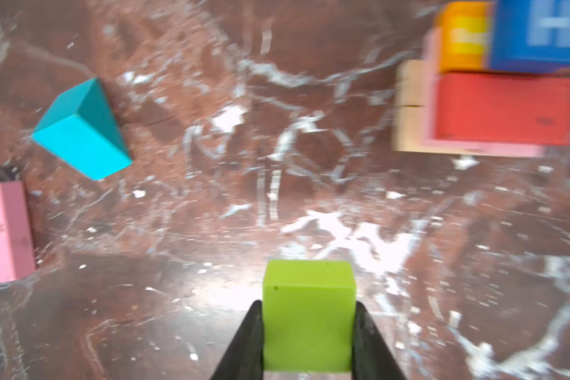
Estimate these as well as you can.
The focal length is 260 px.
The width of the green block located at (310, 290) is 0.029 metres.
Looking through the camera, the green block located at (310, 290) is about 0.081 metres away.
Of the two, the pink block located at (3, 252) and the red block located at (490, 108), the farther is the pink block.
The distance of the green block located at (310, 290) from the pink block located at (3, 252) is about 0.212 metres.
